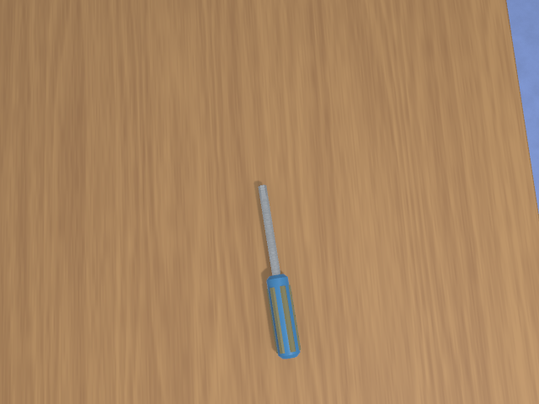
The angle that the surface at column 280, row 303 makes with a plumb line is 83 deg.
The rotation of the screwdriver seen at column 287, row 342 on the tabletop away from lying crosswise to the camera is 81 deg.
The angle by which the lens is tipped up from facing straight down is 10 deg.
